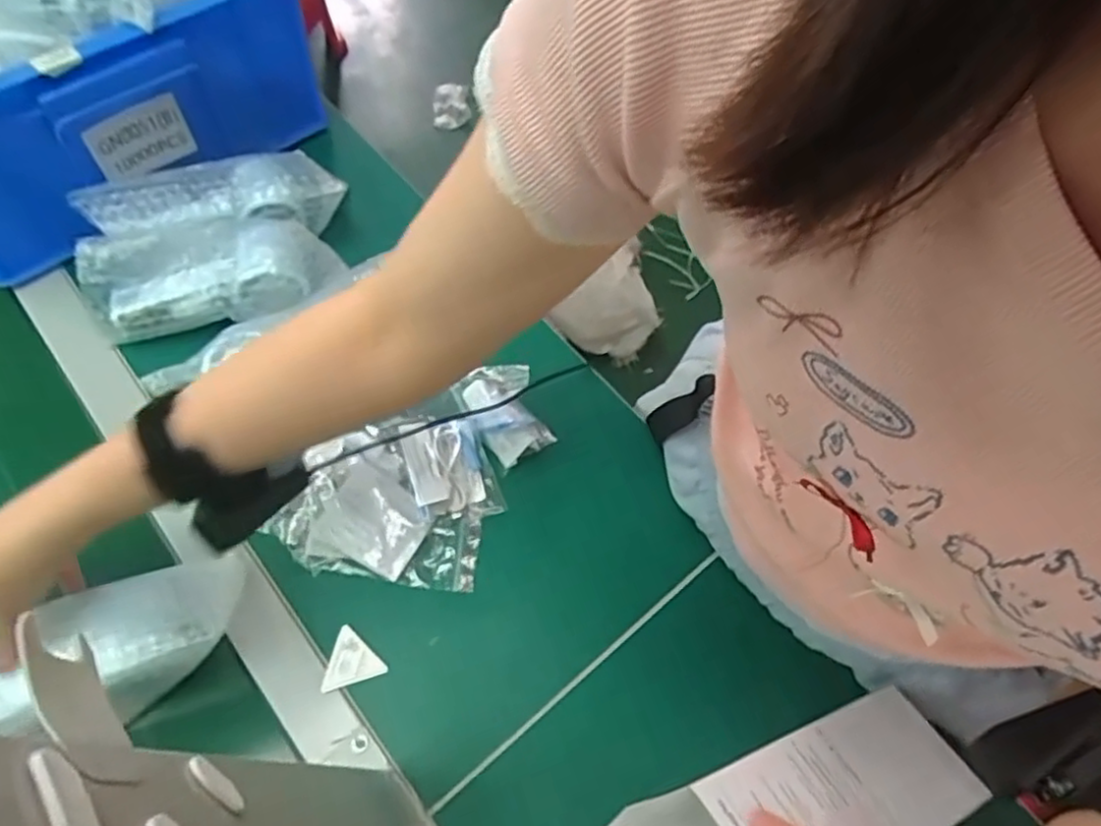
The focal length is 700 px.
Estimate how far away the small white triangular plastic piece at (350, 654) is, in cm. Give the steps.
Edges: (320, 689), (388, 666)
Actual size ≈ 4.8 cm
Size in pixels = √((388 − 320)² + (689 − 666)²) = 72 px
Distance from the camera = focal length × actual size ÷ size in pixels = 700 × 4.8 ÷ 72 = 46.7 cm
